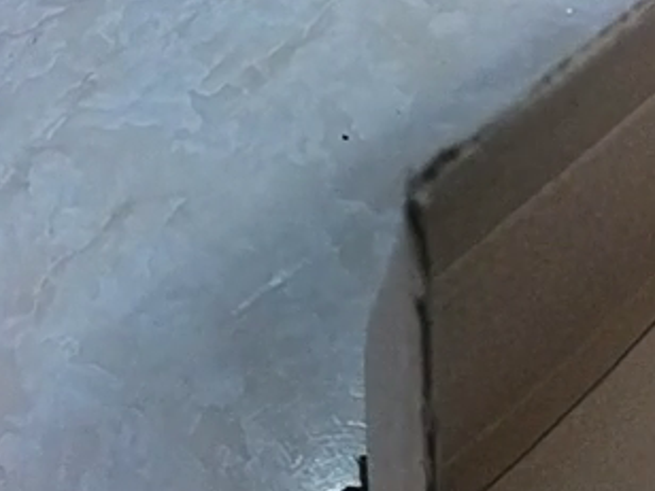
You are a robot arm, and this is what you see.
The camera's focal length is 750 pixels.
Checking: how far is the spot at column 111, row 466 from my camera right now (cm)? 24
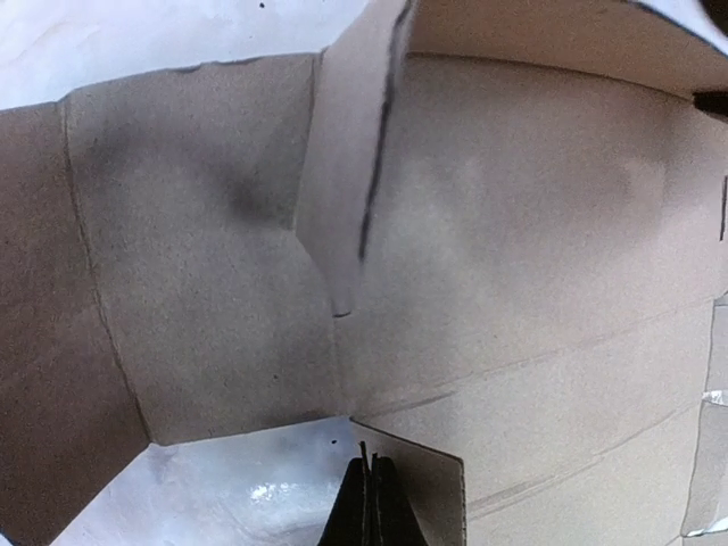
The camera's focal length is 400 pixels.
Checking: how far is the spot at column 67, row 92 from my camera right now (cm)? 11
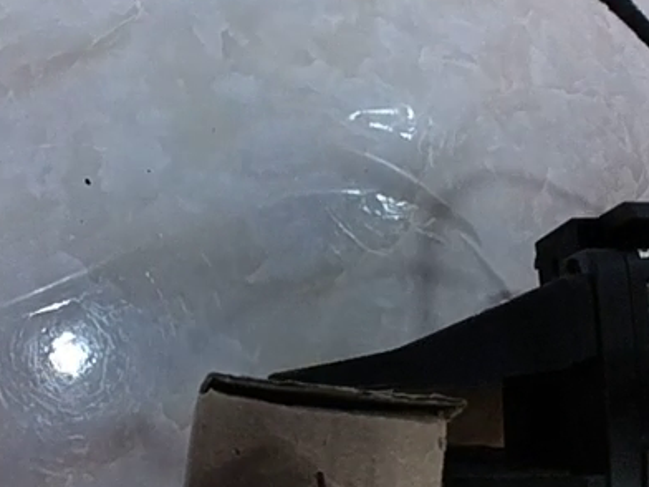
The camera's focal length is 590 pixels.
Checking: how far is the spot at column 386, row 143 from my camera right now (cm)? 23
